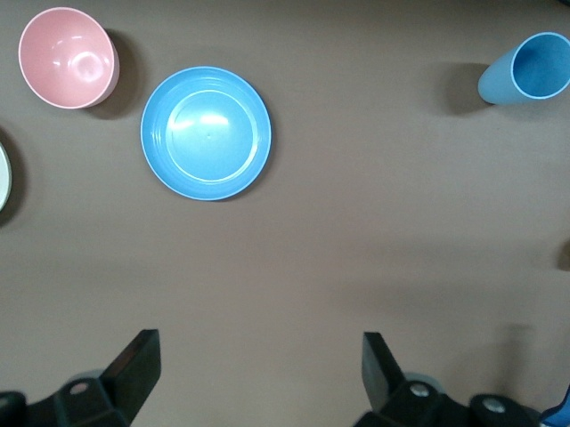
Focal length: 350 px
From the look of it, pixel <66, 239> is 22 inches from the camera.
Looking through the camera, pixel <329, 384> is about 23 inches away.
From the lens, pixel <20, 120> is about 21 inches away.
